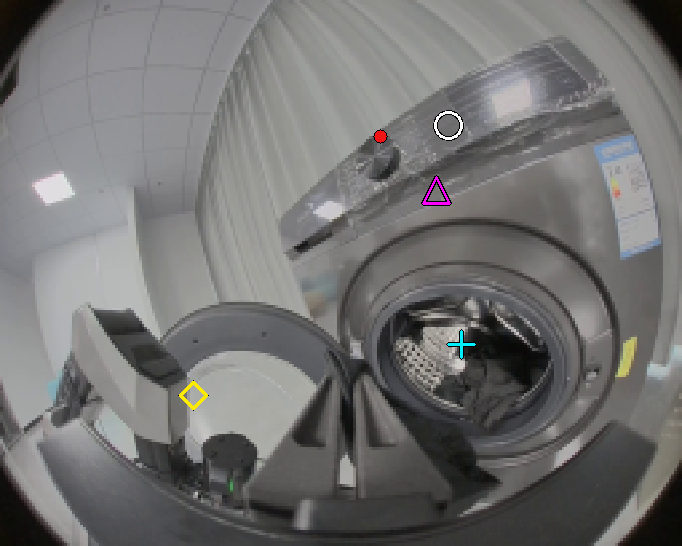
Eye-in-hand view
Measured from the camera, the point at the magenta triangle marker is 194mm away.
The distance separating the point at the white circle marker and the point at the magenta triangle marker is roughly 75mm.
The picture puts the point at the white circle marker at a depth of 159mm.
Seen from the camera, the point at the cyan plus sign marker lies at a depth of 507mm.
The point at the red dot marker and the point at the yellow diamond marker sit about 500mm from each other.
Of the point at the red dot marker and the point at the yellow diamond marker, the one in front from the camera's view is the point at the red dot marker.
